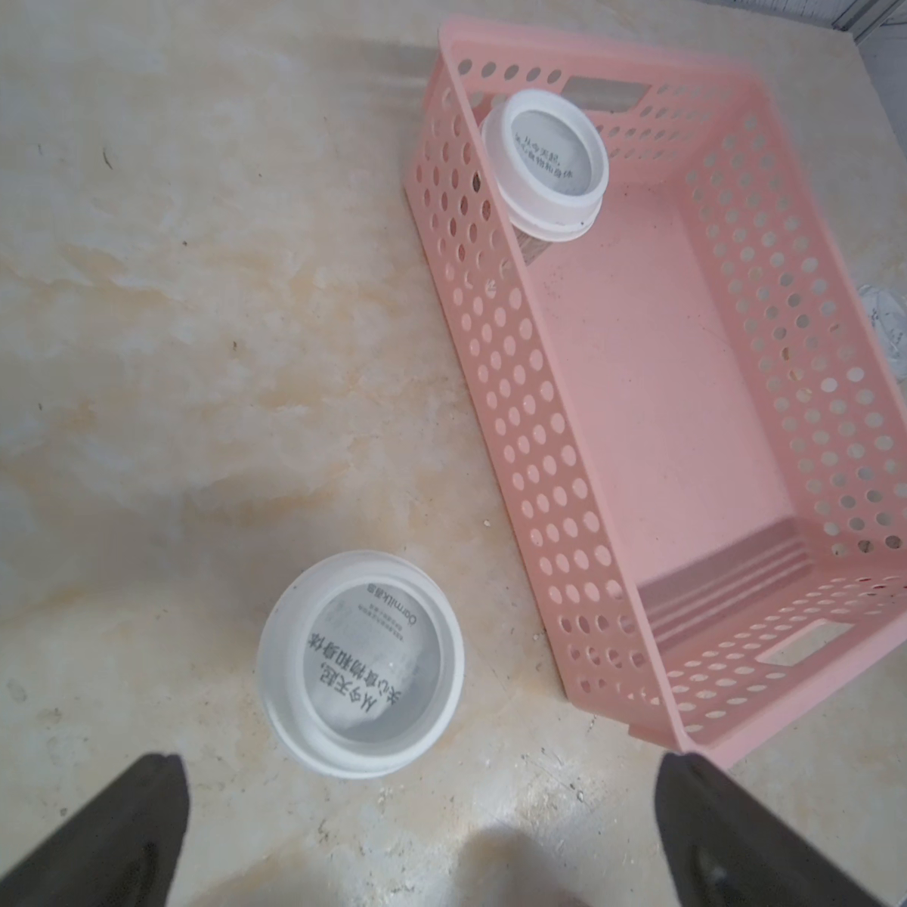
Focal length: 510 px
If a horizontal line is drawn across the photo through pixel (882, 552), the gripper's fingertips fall below it.
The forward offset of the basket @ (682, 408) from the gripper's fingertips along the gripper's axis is 0.268m.
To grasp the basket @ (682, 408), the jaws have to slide right.
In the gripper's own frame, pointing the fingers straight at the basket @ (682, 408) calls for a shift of 0.191m right and 0.031m down.
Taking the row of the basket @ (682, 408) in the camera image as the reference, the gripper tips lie below it.
